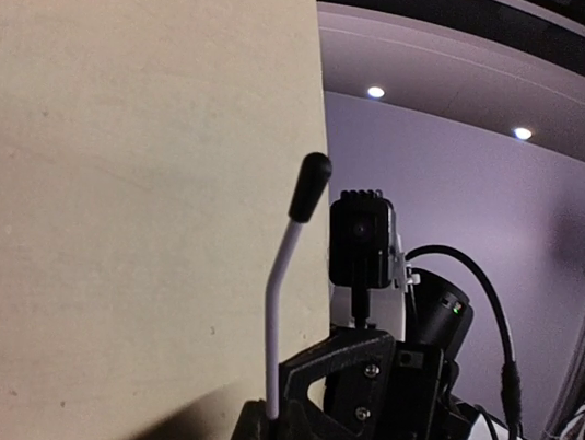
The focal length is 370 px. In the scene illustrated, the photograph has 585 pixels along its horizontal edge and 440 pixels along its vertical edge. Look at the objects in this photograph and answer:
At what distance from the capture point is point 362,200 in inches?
8.01

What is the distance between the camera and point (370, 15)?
1946mm

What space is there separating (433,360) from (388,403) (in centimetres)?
3.3

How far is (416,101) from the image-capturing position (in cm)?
280.0

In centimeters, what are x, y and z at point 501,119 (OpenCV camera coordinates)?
(168.7, -80.4, 261.8)

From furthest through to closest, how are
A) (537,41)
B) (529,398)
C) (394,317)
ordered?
1. (537,41)
2. (529,398)
3. (394,317)

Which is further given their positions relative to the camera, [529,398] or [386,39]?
[386,39]

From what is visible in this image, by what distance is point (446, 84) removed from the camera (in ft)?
7.955

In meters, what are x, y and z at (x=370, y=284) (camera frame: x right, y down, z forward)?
(0.042, 0.034, 0.197)

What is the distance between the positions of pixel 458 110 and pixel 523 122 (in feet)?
1.784

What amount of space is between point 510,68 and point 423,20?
2.080 feet

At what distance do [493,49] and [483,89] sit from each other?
0.468m

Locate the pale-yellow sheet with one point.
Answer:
(110, 209)

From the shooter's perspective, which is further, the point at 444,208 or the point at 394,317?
the point at 444,208

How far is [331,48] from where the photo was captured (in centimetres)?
235.1

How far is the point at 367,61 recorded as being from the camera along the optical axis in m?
2.418

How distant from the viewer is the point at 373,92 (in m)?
2.845

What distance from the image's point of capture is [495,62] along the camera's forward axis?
1.960 m
